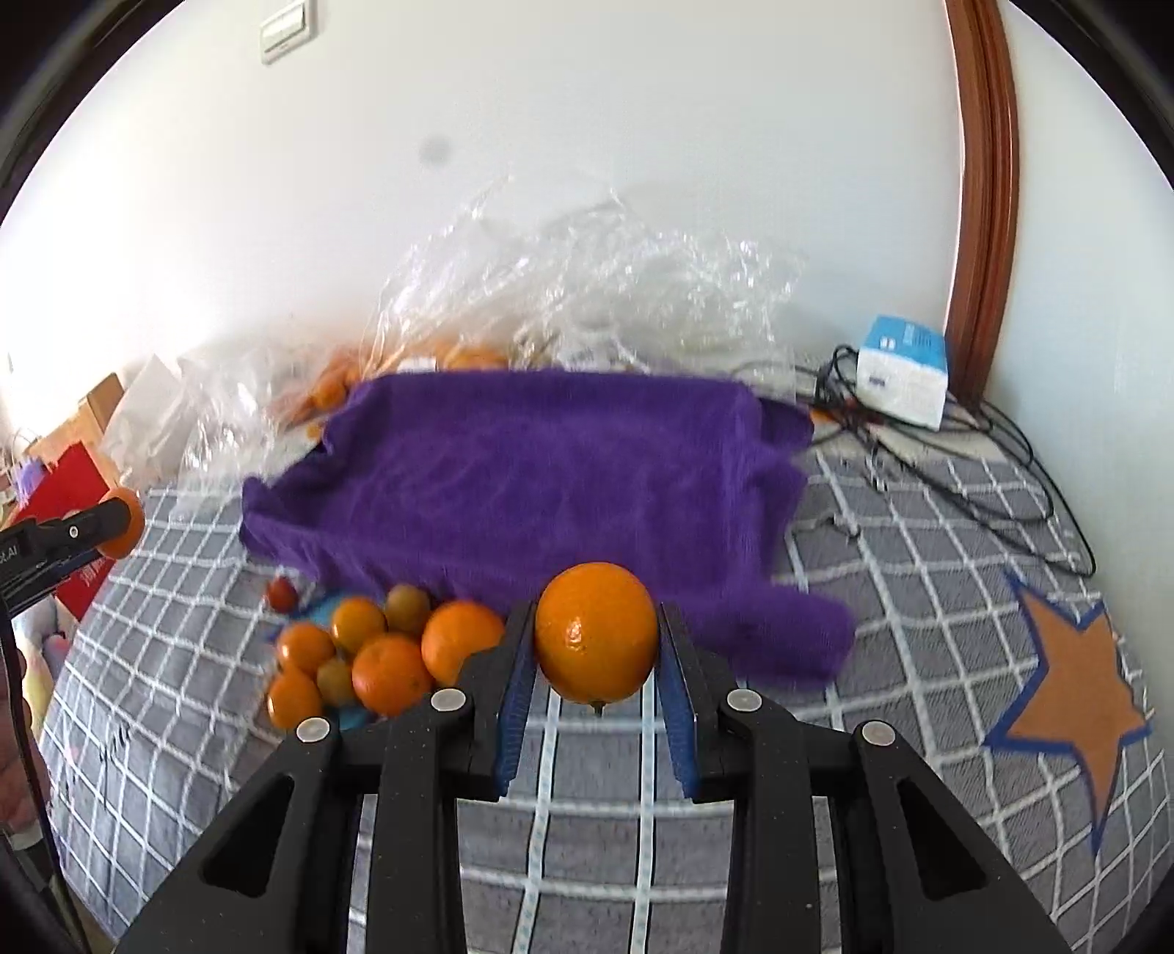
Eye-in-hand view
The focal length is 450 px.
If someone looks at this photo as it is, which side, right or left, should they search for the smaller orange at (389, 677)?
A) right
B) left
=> B
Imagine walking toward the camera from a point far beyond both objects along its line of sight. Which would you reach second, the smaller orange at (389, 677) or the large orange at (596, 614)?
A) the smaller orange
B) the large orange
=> B
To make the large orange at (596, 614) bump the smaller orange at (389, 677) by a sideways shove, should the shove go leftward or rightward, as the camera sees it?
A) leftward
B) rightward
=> A
